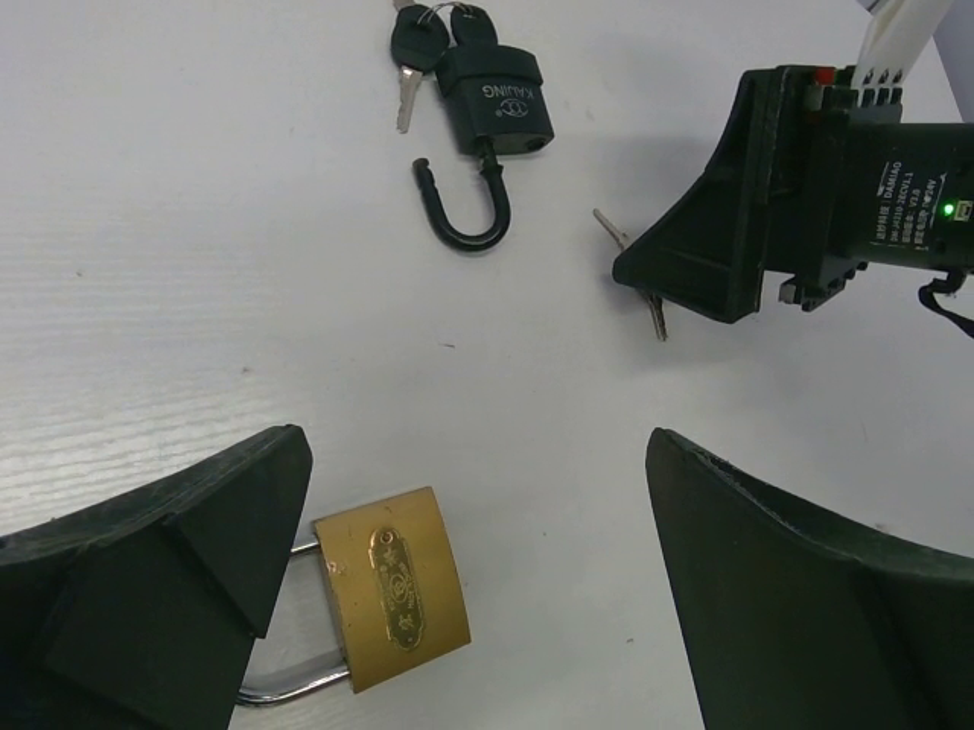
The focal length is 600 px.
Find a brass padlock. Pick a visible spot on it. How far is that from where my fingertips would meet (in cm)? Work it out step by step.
Where the fingertips would meet: at (475, 435), depth ≈ 15.0 cm
Brass padlock: at (390, 569), depth ≈ 23.3 cm
Forward = object depth - fingertip depth = 23.3 - 15.0 = 8.3 cm
Right of the fingertips ≈ -3.6 cm
Down from the fingertips ≈ 6.2 cm
Total distance = √(forward² + right² + down²) = √(8.3² + (-3.6)² + 6.2²) = 11.0 cm
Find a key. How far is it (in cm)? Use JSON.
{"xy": [420, 37], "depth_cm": 30.3}
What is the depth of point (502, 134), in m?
0.298
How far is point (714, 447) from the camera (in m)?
0.343
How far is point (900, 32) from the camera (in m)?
0.231
